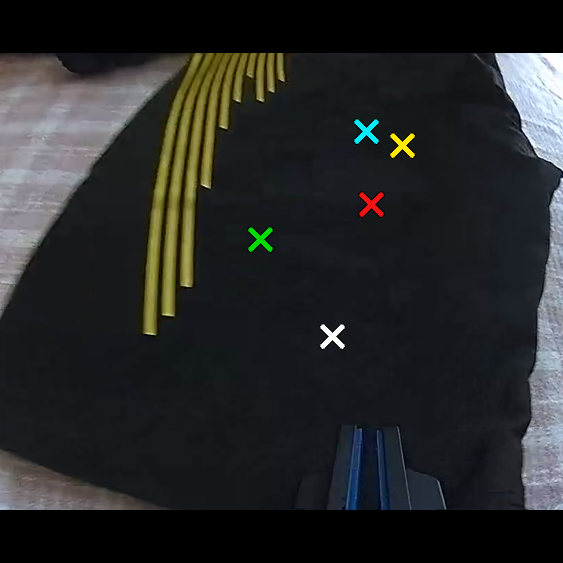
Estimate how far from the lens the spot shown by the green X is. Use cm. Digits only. 18.3
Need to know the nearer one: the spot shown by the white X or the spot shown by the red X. spot shown by the white X
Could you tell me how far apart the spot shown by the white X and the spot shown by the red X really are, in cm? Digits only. 7.3
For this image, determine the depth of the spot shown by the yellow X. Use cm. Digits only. 22.1
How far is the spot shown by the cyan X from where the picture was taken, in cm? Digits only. 22.6
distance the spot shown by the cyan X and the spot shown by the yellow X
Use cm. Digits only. 2.2
